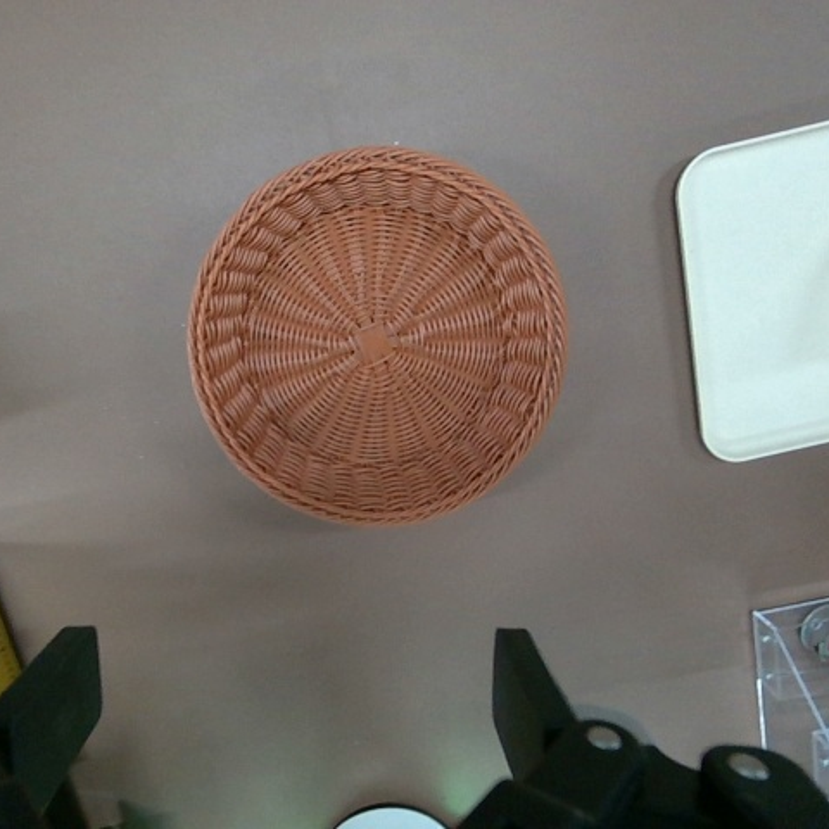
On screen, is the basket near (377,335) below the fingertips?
no

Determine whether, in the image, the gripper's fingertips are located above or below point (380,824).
above

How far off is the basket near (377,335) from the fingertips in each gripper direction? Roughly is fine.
1 inch right, 2 inches up, 16 inches forward

